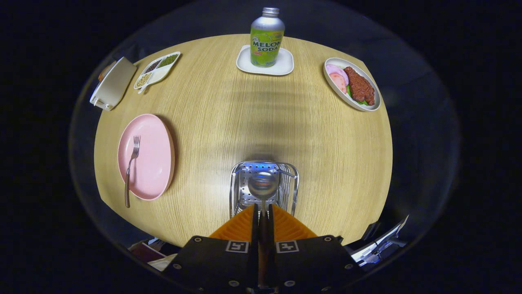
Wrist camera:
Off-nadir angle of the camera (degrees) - 8 deg
